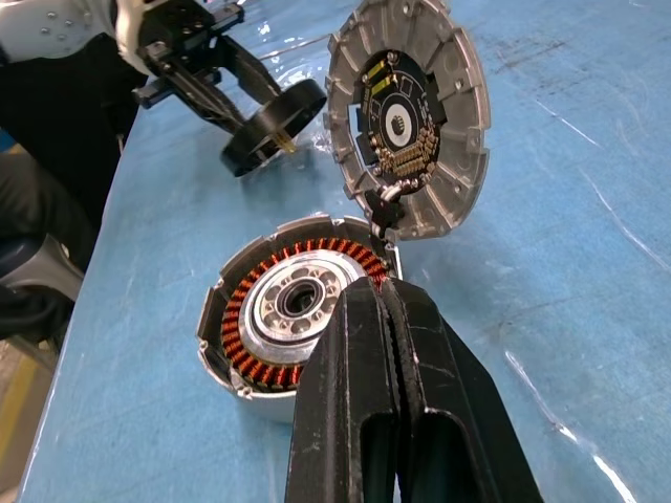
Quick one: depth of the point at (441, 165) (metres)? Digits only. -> 0.143
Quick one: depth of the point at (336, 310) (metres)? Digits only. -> 0.082
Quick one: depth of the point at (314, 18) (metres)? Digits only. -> 0.534
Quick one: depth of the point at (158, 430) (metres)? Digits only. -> 0.195
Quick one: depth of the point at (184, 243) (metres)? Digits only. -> 0.290
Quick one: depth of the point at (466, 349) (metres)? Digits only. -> 0.072
